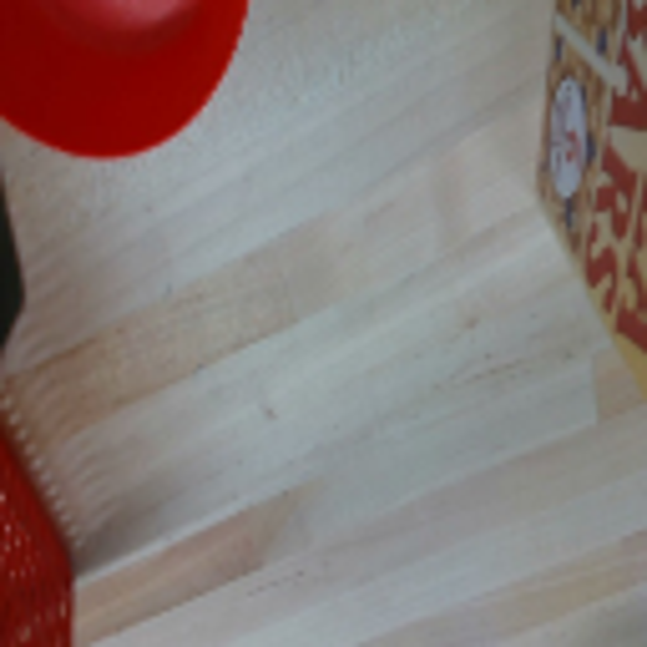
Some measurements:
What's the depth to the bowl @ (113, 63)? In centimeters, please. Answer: About 22.9 cm
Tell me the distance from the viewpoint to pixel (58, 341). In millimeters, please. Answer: About 294 mm
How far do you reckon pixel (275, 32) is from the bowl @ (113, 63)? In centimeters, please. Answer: About 6.2 cm
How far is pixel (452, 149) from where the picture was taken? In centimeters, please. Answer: About 26.9 cm
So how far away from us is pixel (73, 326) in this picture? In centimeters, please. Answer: About 29.1 cm
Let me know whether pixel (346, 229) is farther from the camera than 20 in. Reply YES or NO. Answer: NO
